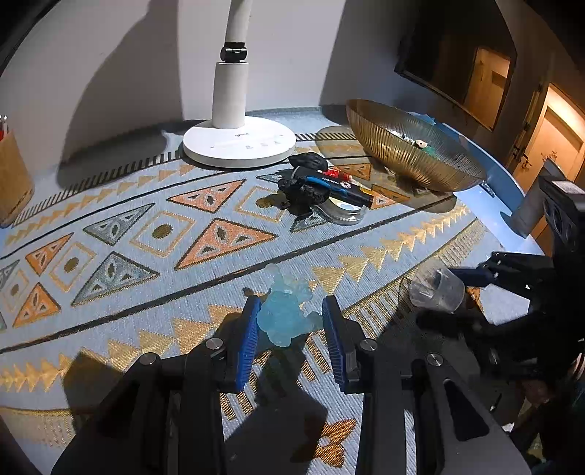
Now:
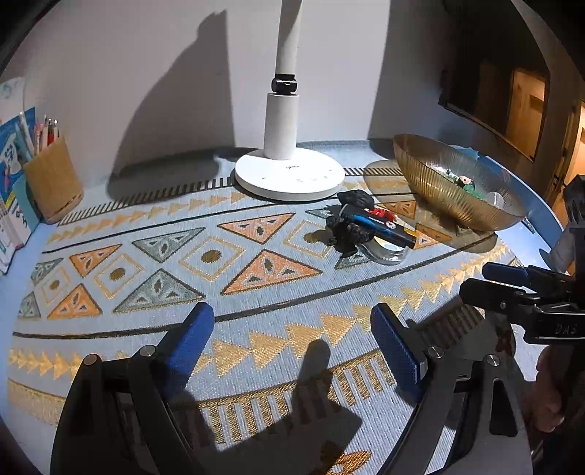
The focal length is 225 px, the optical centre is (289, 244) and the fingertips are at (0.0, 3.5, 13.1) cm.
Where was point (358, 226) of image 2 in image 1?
[312, 187]
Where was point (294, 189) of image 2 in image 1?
[243, 156]
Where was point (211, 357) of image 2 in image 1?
[172, 338]
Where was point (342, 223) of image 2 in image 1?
[295, 185]
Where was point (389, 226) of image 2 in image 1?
[344, 186]
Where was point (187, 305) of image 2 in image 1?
[142, 285]
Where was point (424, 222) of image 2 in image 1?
[380, 183]
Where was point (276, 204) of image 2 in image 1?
[226, 172]
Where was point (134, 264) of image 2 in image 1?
[87, 251]
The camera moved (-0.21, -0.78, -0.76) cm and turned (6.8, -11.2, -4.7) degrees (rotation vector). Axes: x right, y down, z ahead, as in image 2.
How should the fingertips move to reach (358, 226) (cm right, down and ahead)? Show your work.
Same point in image 1: (312, 187)
Lens distortion: small
Corrected for the turn = (312, 187) rotated by (-6.8, 11.2, 4.7) degrees = (361, 217)
Parallax in y = 217 - 226 = -9 px, too small to triangulate
Depth by eye ≈ 20.8 cm
Right of the camera ≈ 6.6 cm
Down from the camera ≈ -1.7 cm
Offset = (right, down, depth) - fingertips = (6.6, -1.7, 20.8) - (0.0, 3.5, 13.1) = (6.6, -5.2, 7.7) cm
Between the fingers? no
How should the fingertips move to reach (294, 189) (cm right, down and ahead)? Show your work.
Same point in image 1: (243, 156)
Lens distortion: small
Corrected for the turn = (243, 156) rotated by (-6.8, 11.2, 4.7) degrees = (294, 185)
Parallax in y = 185 - 189 = -4 px, too small to triangulate
Depth by eye ≈ 25.8 cm
Right of the camera = (x - centre x) × depth / focal length = (294 - 289) × 25.8 / 225 = 0.6 cm
Down from the camera = (y - centre y) × depth / focal length = (189 - 244) × 25.8 / 225 = -6.3 cm
Offset = (right, down, depth) - fingertips = (0.6, -6.3, 25.8) - (0.0, 3.5, 13.1) = (0.6, -9.8, 12.7) cm
Between the fingers? no
